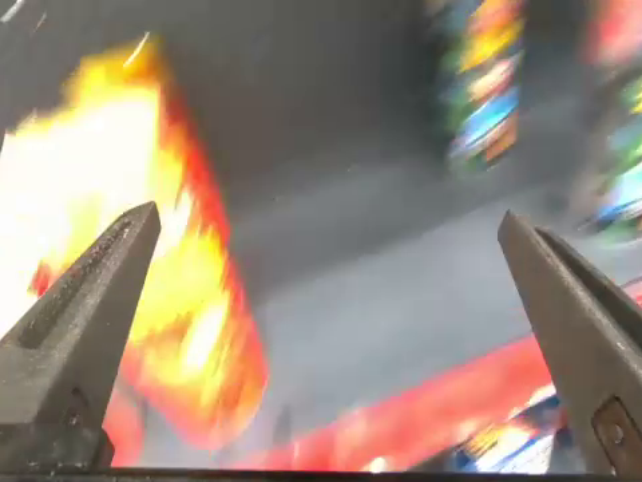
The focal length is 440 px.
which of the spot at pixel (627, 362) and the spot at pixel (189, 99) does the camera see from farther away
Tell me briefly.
The more distant is the spot at pixel (189, 99).
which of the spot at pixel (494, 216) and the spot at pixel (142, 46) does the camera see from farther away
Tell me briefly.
The more distant is the spot at pixel (494, 216).
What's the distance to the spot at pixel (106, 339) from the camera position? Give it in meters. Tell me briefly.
The camera is 0.085 metres from the spot at pixel (106, 339).
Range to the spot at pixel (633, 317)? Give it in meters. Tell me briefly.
0.084 metres from the camera.
